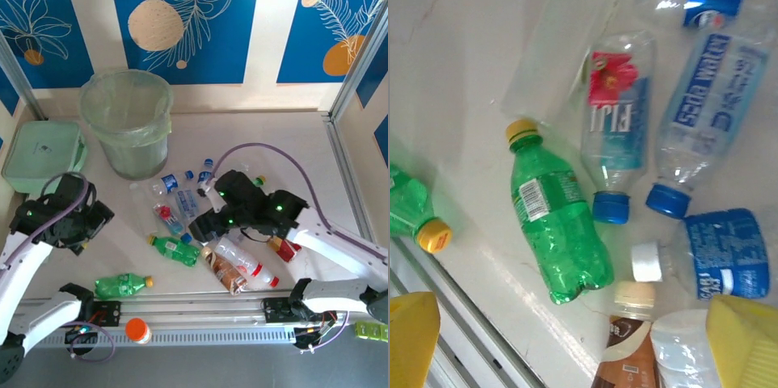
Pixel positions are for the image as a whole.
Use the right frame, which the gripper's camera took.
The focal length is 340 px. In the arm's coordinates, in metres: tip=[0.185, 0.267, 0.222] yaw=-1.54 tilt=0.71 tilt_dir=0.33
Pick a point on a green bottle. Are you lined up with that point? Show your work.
Green bottle: at (557, 232)
Spot straight below the gripper: (631, 276)
Offset right in the picture ≈ -0.050 m
Offset up in the picture ≈ 0.035 m
Picture right, in the arm's axes = (cos(yaw), sin(yaw)) = (cos(-1.54), sin(-1.54)) = (0.031, -1.000)
Picture up, in the arm's axes = (-sin(yaw), cos(yaw)) = (1.000, 0.031)
Move = offset right * picture right + offset up * picture up = -0.050 * (0.031, -1.000) + 0.035 * (1.000, 0.031) = (0.033, 0.051) m
Goal = tip + move = (0.185, 0.267) + (0.033, 0.051) = (0.218, 0.318) m
Length of the move = sqrt(0.033^2 + 0.051^2) = 0.061 m
Lined up (within 0.02 m)? 0.061 >= 0.02, so no
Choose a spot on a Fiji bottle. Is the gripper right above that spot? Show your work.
Fiji bottle: at (617, 126)
Spot straight below the gripper: (631, 276)
Offset right in the picture ≈ -0.003 m
Offset up in the picture ≈ 0.117 m
Picture right, in the arm's axes = (cos(yaw), sin(yaw)) = (cos(-1.54), sin(-1.54)) = (0.031, -1.000)
Picture up, in the arm's axes = (-sin(yaw), cos(yaw)) = (1.000, 0.031)
Move = offset right * picture right + offset up * picture up = -0.003 * (0.031, -1.000) + 0.117 * (1.000, 0.031) = (0.117, 0.007) m
Goal = tip + move = (0.185, 0.267) + (0.117, 0.007) = (0.302, 0.274) m
Length of the move = sqrt(0.117^2 + 0.007^2) = 0.117 m
Lined up (within 0.02 m)? 0.117 >= 0.02, so no
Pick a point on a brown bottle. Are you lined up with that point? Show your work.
Brown bottle: at (625, 360)
Spot straight below the gripper: (631, 276)
Offset right in the picture ≈ -0.003 m
Offset up in the picture ≈ -0.058 m
Picture right, in the arm's axes = (cos(yaw), sin(yaw)) = (cos(-1.54), sin(-1.54)) = (0.031, -1.000)
Picture up, in the arm's axes = (-sin(yaw), cos(yaw)) = (1.000, 0.031)
Move = offset right * picture right + offset up * picture up = -0.003 * (0.031, -1.000) + (-0.058) * (1.000, 0.031) = (-0.058, 0.001) m
Goal = tip + move = (0.185, 0.267) + (-0.058, 0.001) = (0.127, 0.268) m
Length of the move = sqrt((-0.058)^2 + 0.001^2) = 0.058 m
Lined up (within 0.02 m)? 0.058 >= 0.02, so no
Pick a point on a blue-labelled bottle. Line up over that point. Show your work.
Blue-labelled bottle: at (711, 96)
Spot straight below the gripper: (631, 276)
Offset right in the picture ≈ 0.067 m
Offset up in the picture ≈ 0.132 m
Picture right, in the arm's axes = (cos(yaw), sin(yaw)) = (cos(-1.54), sin(-1.54)) = (0.031, -1.000)
Picture up, in the arm's axes = (-sin(yaw), cos(yaw)) = (1.000, 0.031)
Move = offset right * picture right + offset up * picture up = 0.067 * (0.031, -1.000) + 0.132 * (1.000, 0.031) = (0.134, -0.063) m
Goal = tip + move = (0.185, 0.267) + (0.134, -0.063) = (0.319, 0.204) m
Length of the move = sqrt(0.134^2 + (-0.063)^2) = 0.148 m
Already lined up (within 0.02 m)? 0.148 >= 0.02, so no
